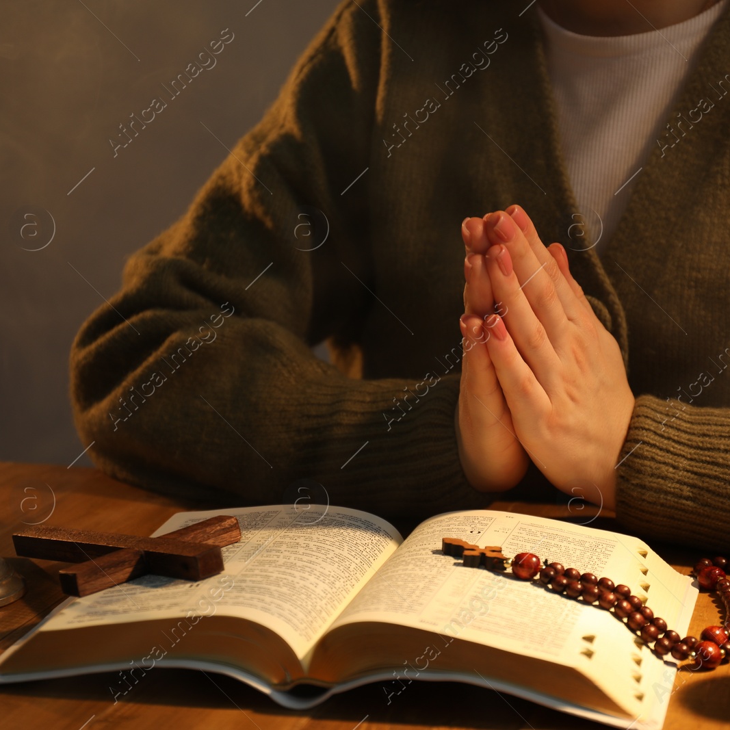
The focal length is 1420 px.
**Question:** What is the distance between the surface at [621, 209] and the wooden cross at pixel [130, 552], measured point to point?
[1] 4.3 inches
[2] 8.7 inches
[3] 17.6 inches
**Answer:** 3

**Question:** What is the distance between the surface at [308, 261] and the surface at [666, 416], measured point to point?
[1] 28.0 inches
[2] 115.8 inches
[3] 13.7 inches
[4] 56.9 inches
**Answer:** 3

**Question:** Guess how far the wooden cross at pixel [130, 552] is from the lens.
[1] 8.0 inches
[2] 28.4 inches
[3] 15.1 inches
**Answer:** 2

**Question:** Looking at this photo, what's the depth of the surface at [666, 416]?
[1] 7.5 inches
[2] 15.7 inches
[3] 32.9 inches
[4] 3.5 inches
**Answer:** 3

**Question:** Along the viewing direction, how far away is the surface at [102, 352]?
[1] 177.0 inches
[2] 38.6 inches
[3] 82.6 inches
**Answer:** 2

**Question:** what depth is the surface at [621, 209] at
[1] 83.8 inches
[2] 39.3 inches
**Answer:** 2

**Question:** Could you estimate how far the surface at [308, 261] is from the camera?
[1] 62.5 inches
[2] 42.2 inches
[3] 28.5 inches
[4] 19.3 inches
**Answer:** 2

